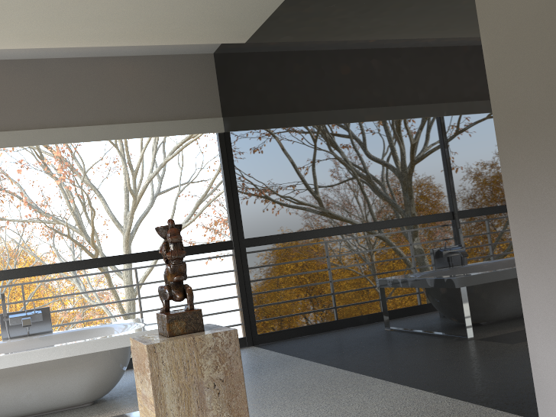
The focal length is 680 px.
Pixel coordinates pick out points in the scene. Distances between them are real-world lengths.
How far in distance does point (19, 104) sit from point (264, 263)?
8.83 ft

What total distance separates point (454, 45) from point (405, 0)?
50cm

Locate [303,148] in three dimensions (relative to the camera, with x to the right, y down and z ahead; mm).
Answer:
(192, -451, 5125)

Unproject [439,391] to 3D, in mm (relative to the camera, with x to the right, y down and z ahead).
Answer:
(899, 1019, 3771)

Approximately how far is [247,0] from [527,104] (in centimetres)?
271

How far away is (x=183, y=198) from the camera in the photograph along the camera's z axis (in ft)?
28.6

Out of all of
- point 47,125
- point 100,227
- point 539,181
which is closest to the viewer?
point 539,181

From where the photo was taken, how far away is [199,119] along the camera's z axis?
22.3ft

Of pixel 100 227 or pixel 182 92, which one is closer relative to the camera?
pixel 182 92

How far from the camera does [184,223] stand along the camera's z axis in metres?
20.4

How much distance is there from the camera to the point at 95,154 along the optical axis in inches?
329

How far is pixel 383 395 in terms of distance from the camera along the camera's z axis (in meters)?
3.94

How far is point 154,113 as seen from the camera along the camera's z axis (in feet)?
21.8

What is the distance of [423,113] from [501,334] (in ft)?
3.97

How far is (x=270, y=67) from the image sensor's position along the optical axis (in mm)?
5554

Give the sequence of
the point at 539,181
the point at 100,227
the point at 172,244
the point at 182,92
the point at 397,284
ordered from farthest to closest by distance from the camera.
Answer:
the point at 100,227 → the point at 182,92 → the point at 397,284 → the point at 539,181 → the point at 172,244

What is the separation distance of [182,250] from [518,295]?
5.55 ft

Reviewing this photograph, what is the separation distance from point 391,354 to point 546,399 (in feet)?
4.31

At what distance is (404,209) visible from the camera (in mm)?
3913

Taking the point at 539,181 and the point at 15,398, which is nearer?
the point at 539,181

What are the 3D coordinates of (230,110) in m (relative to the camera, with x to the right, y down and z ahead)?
(-0.47, -0.96, 6.64)

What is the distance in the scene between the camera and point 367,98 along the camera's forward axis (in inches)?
164

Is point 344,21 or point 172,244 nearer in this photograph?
point 172,244
